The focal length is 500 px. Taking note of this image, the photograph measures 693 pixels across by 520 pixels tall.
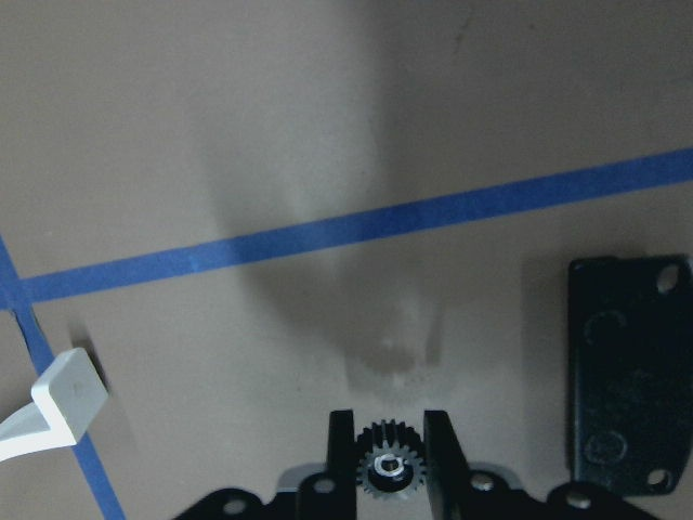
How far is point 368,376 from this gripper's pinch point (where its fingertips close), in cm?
2.8

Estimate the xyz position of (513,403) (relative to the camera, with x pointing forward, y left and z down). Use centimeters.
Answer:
(18.1, -5.9, 5.1)

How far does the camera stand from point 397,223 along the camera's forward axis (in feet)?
0.540

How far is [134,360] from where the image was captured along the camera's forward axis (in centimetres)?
19.0

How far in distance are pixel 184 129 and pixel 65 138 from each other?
0.041 m

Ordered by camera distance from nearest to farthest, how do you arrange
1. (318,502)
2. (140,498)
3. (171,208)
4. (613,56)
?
(318,502), (613,56), (171,208), (140,498)

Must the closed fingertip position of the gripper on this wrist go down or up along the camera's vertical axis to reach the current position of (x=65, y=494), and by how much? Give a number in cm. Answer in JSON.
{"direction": "down", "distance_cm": 4.2}

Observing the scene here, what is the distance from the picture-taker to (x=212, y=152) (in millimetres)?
162

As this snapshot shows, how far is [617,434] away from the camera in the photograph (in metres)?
0.170

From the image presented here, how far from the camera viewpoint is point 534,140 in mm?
153

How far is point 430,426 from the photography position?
5.74 inches

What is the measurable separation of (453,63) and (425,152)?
27 millimetres

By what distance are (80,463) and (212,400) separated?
6.9 cm

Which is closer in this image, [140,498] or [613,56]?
[613,56]

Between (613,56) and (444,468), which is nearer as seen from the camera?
(444,468)

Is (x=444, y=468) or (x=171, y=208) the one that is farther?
(x=171, y=208)

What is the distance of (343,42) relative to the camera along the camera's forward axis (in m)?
0.149

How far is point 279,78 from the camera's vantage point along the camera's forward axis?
0.504 feet

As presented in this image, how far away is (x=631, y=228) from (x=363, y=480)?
0.377ft

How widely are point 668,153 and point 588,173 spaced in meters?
0.023

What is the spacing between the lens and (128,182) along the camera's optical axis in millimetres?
168

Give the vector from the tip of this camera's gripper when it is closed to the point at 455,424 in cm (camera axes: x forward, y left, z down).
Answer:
(2.6, -2.7, 0.3)

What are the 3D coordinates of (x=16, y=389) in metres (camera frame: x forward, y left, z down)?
(0.198, 0.132, 0.051)

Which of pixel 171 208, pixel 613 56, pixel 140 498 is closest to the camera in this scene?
pixel 613 56

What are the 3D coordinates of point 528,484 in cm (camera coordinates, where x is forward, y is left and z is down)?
(19.2, -6.9, 8.5)

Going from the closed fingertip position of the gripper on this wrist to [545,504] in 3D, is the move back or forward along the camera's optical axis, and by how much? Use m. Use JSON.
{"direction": "back", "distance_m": 0.049}

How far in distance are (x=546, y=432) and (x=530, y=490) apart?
0.027 meters
